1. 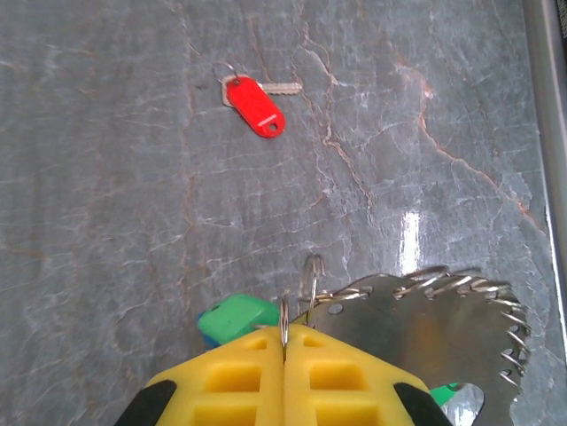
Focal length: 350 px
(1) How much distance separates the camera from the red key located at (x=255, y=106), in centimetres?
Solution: around 22.3 cm
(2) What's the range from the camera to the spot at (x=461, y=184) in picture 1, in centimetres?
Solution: around 21.9 cm
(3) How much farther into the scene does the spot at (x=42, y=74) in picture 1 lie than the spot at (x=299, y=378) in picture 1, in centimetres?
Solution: around 16.3 cm
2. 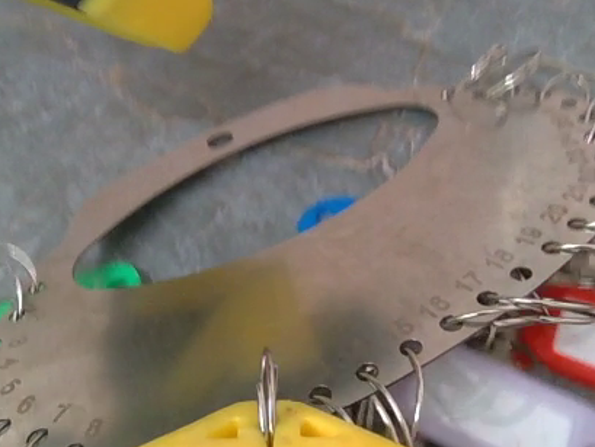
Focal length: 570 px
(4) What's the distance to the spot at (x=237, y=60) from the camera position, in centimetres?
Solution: around 22.4 cm
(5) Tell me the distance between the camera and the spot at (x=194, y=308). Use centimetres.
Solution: around 12.7 cm
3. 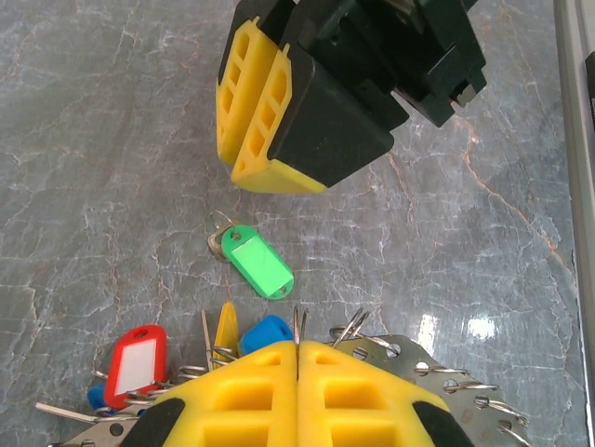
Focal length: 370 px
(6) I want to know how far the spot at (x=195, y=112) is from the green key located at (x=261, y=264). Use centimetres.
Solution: around 12.6 cm
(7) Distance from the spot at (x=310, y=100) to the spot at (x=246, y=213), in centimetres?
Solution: around 10.7 cm
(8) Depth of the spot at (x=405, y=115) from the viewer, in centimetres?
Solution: around 15.3 cm
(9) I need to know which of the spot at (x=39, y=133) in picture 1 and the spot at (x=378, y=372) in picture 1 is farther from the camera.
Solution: the spot at (x=39, y=133) in picture 1
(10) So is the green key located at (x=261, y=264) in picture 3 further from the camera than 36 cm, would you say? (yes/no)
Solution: no
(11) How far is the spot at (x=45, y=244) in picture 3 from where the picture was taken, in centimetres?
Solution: around 18.9 cm
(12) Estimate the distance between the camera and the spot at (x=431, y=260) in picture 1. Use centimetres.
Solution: around 20.2 cm
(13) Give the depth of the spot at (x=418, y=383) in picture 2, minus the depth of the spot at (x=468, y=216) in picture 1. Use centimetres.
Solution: -10.8 cm
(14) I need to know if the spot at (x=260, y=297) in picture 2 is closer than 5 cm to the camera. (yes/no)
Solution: no
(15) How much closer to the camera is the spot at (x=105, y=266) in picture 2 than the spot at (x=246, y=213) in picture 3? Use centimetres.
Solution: 5.4 cm
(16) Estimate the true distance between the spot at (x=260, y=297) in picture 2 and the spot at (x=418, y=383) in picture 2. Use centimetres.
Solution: around 3.8 cm
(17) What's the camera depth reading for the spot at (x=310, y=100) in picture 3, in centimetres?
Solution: around 12.2 cm
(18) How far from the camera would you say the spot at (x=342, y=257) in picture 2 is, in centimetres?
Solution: around 12.9 cm
